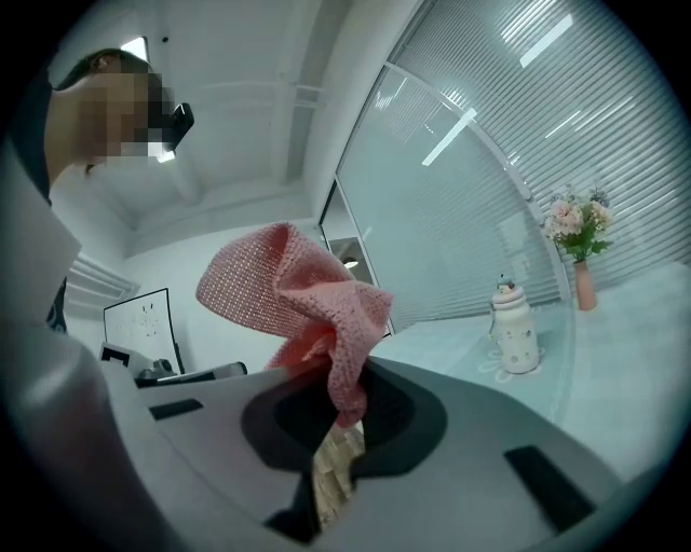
[INFO] the surface at (252, 194) observed depth (centimeters): 224.6
[INFO] farther item, the surface at (392, 160) vs the surface at (471, 202): surface at (392, 160)
[INFO] the surface at (432, 199) distance from viewpoint (centimeters): 72.4
